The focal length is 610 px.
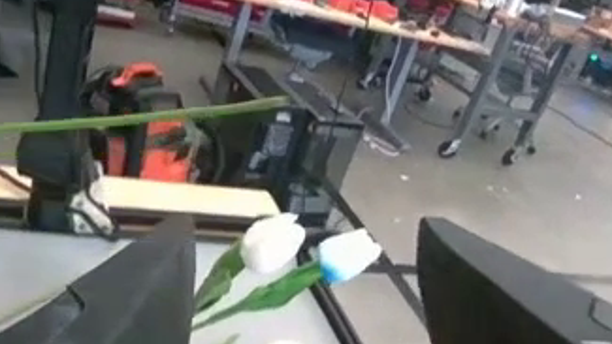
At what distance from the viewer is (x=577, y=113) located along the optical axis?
6.118 m

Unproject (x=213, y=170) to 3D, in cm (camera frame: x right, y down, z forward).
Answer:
(-37.4, -0.9, 241.7)

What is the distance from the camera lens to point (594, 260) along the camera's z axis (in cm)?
340.2

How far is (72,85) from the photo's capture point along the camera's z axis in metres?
0.663

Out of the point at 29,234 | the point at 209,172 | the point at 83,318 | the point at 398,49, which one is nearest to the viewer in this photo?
the point at 83,318

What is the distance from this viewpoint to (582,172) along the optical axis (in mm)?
4675

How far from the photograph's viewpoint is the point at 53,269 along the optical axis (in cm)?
72.2

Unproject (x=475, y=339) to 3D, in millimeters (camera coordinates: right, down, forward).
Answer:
(23, 23, 88)

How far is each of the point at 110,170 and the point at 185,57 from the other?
6.853 feet

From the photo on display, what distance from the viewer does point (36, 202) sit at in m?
0.764

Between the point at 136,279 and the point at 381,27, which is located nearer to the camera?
the point at 136,279

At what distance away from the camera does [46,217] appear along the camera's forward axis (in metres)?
0.769

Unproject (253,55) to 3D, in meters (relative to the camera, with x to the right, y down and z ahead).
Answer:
(-0.343, -0.746, 3.836)

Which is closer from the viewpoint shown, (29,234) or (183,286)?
(183,286)

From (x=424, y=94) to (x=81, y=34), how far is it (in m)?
4.480

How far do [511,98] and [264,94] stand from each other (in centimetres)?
250.7

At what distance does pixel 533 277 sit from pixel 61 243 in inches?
30.24

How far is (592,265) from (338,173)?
1.551 m

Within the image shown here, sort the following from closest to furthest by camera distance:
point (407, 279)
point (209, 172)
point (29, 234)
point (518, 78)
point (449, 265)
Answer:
point (449, 265) → point (29, 234) → point (209, 172) → point (407, 279) → point (518, 78)

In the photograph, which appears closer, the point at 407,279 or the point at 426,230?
the point at 426,230

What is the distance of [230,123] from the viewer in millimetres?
2640

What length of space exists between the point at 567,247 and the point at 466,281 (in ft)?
11.999

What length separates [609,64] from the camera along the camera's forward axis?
6.709m
